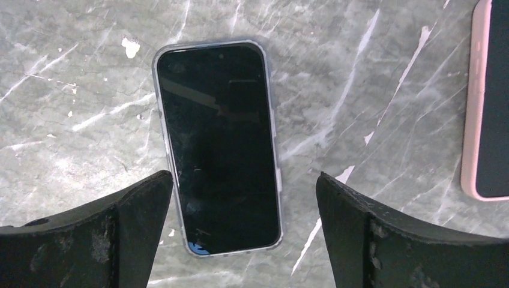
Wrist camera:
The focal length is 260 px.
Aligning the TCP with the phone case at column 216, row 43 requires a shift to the left.
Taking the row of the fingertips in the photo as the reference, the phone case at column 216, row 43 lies above it.
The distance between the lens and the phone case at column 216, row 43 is 16.6cm.
